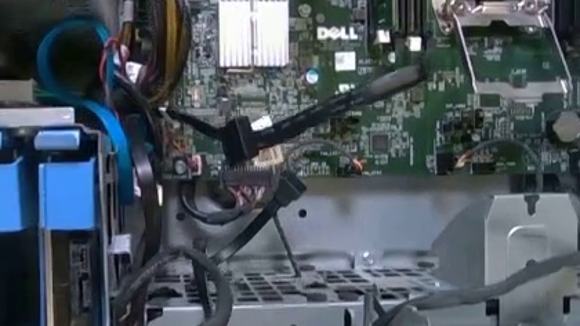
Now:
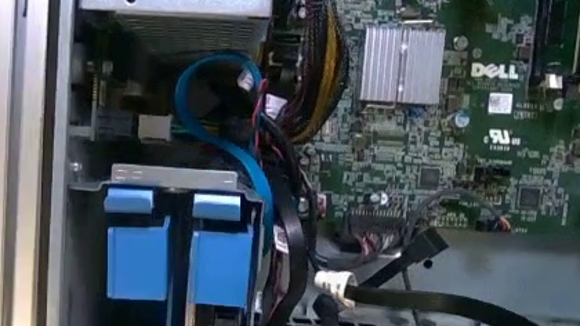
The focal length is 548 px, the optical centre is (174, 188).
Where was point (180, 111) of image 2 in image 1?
[43, 76]
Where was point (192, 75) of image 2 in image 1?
[52, 43]
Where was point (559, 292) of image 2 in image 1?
[418, 227]
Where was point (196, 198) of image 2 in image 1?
[39, 133]
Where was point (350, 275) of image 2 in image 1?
[227, 227]
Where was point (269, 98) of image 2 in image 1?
[132, 66]
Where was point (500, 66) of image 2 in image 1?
[341, 29]
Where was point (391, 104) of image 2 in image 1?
[249, 68]
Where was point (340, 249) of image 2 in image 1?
[221, 207]
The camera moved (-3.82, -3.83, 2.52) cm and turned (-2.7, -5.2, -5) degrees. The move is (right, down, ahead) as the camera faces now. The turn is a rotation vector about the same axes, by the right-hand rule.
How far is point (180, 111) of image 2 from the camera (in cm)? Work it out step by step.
Match in image 1: (43, 76)
Lens distortion: small
Corrected for the turn = (43, 76) rotated by (2.7, 5.2, 5) degrees = (105, 42)
Shift in x = 105 - 180 = -75 px
Pixels from centre = 105 - 174 = -69 px
Depth = (focal length × move right - pixels from centre × move ahead) / shift = (548 × (-3.82) - (-69) × 2.52) / (-75) = (-2093.36 - (-173.88)) / (-75) = -1919.48 / (-75) = 25.6 cm
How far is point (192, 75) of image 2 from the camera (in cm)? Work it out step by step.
Match in image 1: (52, 43)
Lens distortion: small
Corrected for the turn = (52, 43) rotated by (2.7, 5.2, 5) degrees = (116, 9)
Shift in x = 116 - 192 = -76 px
Pixels from centre = 116 - 174 = -58 px
Depth = (focal length × move right - pixels from centre × move ahead) / shift = (548 × (-3.82) - (-58) × 2.52) / (-76) = (-2093.36 - (-146.16)) / (-76) = -1947.2 / (-76) = 25.6 cm
